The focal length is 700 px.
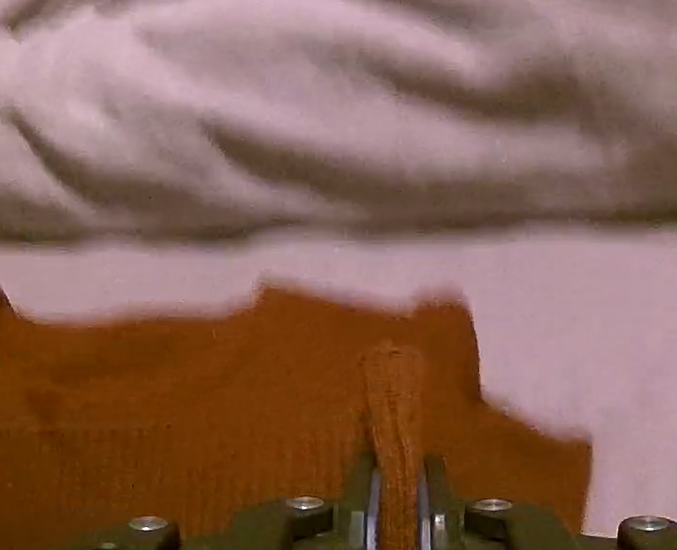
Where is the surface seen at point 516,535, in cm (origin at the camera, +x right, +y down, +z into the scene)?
(2.3, 3.4, 8.8)

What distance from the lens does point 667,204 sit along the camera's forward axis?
1.091 feet

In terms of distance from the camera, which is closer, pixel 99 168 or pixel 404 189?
pixel 404 189

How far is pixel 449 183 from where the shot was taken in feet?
1.16

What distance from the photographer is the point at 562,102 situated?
13.00 inches

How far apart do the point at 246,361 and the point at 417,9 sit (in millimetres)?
212

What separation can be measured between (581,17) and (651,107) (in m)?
0.06

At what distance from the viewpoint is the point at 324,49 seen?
0.38 m

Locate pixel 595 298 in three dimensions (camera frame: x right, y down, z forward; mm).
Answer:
(114, 10, 303)

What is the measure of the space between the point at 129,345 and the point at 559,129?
0.23 metres

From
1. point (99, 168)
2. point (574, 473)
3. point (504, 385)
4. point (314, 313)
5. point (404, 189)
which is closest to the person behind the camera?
point (574, 473)

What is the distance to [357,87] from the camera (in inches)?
14.68

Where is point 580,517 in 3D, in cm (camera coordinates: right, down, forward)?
(7.5, 7.6, 20.5)

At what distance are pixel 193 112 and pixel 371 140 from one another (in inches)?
4.10

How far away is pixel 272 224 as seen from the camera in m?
0.39

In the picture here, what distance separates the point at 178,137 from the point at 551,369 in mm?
239

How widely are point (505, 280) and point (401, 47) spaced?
0.14 meters

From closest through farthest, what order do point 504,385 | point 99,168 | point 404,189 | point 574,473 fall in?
point 574,473 < point 504,385 < point 404,189 < point 99,168

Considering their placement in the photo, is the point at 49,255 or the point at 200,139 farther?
the point at 49,255

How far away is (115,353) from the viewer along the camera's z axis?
0.32m

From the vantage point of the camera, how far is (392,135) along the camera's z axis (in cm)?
36.2

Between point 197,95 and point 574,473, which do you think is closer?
point 574,473

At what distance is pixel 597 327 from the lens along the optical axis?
289 mm
